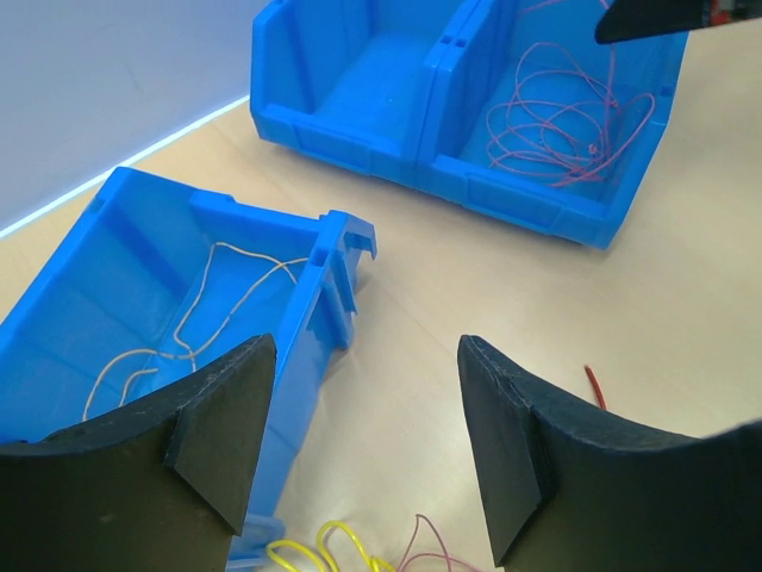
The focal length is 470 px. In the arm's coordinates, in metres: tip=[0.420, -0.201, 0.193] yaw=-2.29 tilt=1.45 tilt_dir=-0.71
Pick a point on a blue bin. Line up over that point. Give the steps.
Blue bin: pixel (120, 280)
Where the gripper would land: (395, 464)
Offset right in the picture: about -0.168 m
Offset up in the picture: about 0.098 m
Picture right, in the arm's axes = (cos(yaw), sin(yaw)) = (cos(-2.29), sin(-2.29)) = (-0.659, -0.752)
Picture up, in the arm's axes = (-sin(yaw), cos(yaw)) = (0.752, -0.659)
Move = offset right * picture right + offset up * picture up = -0.168 * (-0.659, -0.752) + 0.098 * (0.752, -0.659) = (0.184, 0.062) m
New position = tip + move = (0.420, -0.201) + (0.184, 0.062) = (0.604, -0.139) m
Length of the move = sqrt(0.184^2 + 0.062^2) = 0.194 m
Already lined up (within 0.02 m)? 0.194 >= 0.02, so no
